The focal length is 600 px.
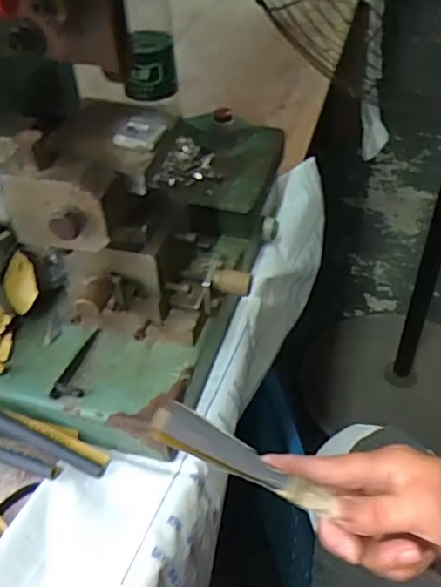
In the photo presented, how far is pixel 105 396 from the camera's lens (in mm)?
408

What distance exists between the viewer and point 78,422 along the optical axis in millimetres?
413

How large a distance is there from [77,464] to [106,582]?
86 millimetres

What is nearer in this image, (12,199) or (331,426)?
(12,199)

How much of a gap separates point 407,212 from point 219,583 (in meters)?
1.359

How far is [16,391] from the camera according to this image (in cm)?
42.1

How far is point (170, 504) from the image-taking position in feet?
1.273

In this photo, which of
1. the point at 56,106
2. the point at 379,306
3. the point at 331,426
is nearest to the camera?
the point at 56,106

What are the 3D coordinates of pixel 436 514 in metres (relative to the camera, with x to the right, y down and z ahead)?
(0.117, 0.120, 0.312)

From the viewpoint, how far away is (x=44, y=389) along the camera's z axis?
418 millimetres

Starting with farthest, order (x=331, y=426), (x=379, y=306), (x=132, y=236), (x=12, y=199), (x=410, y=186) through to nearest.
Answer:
(x=410, y=186), (x=379, y=306), (x=331, y=426), (x=132, y=236), (x=12, y=199)

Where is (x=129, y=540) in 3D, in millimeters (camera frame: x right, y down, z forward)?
(-57, 155, 363)

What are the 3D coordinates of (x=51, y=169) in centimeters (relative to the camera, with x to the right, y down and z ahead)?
(-9.5, -6.9, 34.5)

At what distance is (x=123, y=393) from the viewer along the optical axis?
411 mm

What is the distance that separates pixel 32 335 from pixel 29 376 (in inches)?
1.78

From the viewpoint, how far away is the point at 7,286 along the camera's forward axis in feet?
1.512

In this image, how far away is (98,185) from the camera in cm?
34.2

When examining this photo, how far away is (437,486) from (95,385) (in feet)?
0.766

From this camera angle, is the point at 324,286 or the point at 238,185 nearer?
the point at 238,185

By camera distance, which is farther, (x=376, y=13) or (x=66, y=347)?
(x=376, y=13)

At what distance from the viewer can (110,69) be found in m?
0.353

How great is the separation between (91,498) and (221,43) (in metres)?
0.863

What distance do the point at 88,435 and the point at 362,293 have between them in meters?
1.344
